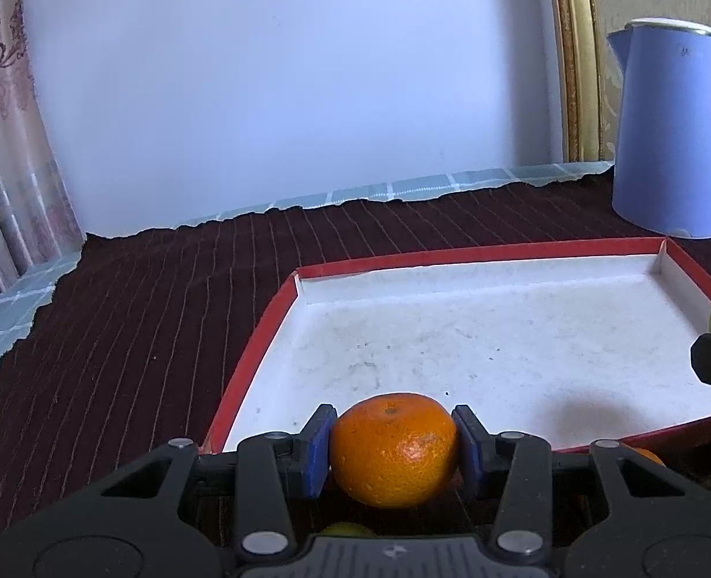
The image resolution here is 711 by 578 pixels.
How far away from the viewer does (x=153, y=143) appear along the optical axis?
0.908 metres

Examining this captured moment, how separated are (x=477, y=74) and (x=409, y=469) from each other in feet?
2.691

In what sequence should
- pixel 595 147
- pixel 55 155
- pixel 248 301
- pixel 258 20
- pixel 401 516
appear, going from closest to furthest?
pixel 401 516 < pixel 248 301 < pixel 595 147 < pixel 258 20 < pixel 55 155

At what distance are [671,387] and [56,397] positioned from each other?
0.475m

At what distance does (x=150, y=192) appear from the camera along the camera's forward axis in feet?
3.192

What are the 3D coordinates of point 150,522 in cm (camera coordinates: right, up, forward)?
(-3.6, -3.9, 6.1)

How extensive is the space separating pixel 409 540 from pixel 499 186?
52.8 cm

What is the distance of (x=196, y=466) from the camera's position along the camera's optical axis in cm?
8.7

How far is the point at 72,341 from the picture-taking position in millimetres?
395

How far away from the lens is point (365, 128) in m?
0.843

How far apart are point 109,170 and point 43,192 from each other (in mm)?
247

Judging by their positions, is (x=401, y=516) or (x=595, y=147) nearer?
(x=401, y=516)

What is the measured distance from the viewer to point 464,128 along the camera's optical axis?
811mm

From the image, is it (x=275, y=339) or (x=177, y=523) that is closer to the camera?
(x=177, y=523)

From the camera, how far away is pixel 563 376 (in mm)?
239

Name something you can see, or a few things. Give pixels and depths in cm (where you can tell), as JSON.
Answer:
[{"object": "green fruit", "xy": [347, 530]}, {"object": "orange mandarin", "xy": [395, 450], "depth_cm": 11.6}, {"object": "red-rimmed white tray", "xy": [491, 331], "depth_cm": 29.1}, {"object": "dark striped tablecloth", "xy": [154, 319], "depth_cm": 40.1}, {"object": "blue electric kettle", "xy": [683, 128], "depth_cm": 32.2}]

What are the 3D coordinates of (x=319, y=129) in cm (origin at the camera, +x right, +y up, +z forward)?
(-7.9, 32.9, 85.7)

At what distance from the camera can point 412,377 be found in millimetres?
268
